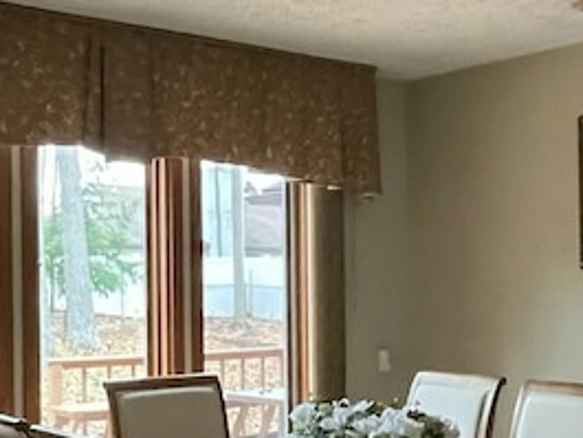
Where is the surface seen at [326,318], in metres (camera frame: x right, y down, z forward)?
(0.17, 0.47, 4.86)

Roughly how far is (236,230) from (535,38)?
1.61m

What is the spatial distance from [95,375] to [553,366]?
1.99 meters

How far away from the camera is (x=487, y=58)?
4809 mm

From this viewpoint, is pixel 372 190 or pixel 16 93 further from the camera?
pixel 372 190

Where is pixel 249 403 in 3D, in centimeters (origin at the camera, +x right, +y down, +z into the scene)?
(-19, 87, 484)

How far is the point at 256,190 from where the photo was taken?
4.90 metres

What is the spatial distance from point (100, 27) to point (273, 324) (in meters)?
1.60

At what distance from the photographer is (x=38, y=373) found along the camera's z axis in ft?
13.6

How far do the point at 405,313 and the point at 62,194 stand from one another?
189 centimetres

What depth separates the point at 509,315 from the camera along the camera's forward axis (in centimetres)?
475

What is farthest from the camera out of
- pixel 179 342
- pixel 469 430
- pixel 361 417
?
pixel 179 342

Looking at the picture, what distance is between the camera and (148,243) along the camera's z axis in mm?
4557

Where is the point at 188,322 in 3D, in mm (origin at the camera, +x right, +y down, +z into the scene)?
(-449, 457, 4569)

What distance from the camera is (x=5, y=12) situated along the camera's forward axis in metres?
3.98

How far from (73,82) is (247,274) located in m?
1.25

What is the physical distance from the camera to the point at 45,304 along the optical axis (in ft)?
13.9

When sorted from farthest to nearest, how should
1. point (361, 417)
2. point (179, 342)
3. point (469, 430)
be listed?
point (179, 342), point (469, 430), point (361, 417)

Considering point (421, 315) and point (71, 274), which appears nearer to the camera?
point (71, 274)

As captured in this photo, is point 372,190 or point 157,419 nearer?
point 157,419

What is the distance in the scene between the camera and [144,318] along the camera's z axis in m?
4.53

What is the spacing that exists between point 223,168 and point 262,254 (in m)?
0.46

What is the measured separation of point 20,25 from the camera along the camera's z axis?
4011mm
